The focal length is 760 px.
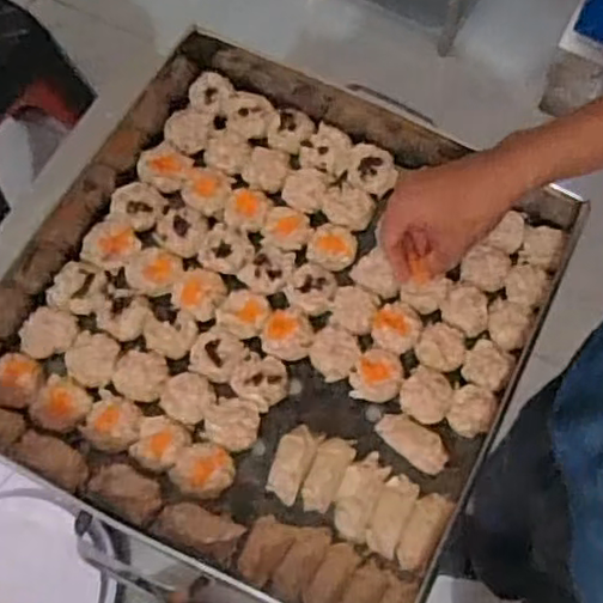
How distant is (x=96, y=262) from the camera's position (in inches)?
27.16

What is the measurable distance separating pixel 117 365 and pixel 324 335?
0.175 metres

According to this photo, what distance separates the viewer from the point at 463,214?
56.4 cm

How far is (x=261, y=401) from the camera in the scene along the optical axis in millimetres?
651

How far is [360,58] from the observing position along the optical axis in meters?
1.853

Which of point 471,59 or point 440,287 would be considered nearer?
point 440,287

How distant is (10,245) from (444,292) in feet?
1.310

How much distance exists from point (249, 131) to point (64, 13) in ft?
4.416

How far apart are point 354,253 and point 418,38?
4.245 ft

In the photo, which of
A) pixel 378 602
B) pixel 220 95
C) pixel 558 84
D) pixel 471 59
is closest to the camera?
pixel 378 602

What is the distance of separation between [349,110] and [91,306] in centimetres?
29.1

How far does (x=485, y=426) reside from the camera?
2.038 ft

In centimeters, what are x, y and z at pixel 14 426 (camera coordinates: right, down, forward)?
(-22.8, 10.0, 65.2)

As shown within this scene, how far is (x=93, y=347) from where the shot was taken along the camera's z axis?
668 mm

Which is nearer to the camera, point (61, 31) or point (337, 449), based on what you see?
point (337, 449)

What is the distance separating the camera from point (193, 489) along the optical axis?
620 mm

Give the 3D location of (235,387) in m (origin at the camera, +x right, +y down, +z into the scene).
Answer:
(-0.053, 0.072, 0.656)

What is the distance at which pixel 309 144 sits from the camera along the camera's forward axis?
72.1cm

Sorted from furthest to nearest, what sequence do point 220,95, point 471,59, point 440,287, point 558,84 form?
point 471,59 > point 558,84 > point 220,95 > point 440,287

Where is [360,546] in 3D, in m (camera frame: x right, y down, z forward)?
(0.050, 0.195, 0.613)

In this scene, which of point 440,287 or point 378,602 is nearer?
point 378,602

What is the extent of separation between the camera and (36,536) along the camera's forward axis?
608mm

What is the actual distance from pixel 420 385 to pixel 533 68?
1459 mm
